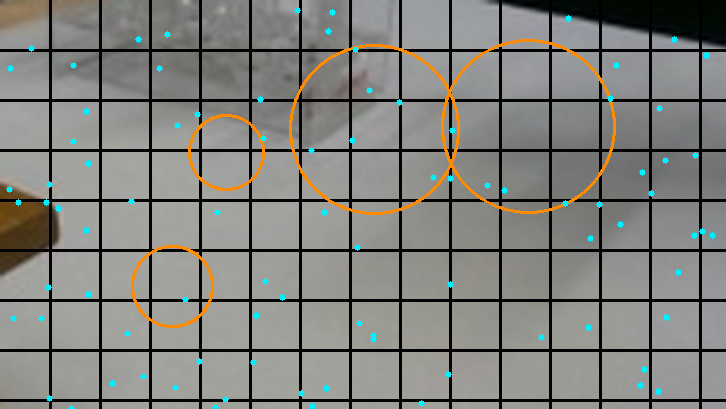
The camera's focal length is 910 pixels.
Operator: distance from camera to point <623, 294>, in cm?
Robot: Looks like 32.7 centimeters.
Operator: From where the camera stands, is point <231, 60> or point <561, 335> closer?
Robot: It's point <561, 335>.
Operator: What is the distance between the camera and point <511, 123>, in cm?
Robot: 46.1 centimeters, roughly.
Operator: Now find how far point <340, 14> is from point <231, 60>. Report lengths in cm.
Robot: Best guess: 7.4 centimeters.
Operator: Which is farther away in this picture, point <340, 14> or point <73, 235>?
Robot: It would be point <340, 14>.
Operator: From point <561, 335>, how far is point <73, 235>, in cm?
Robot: Just about 17.7 centimeters.
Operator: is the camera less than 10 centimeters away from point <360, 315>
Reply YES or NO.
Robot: NO.
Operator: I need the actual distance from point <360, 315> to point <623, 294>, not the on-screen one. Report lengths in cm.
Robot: Close to 9.6 centimeters.
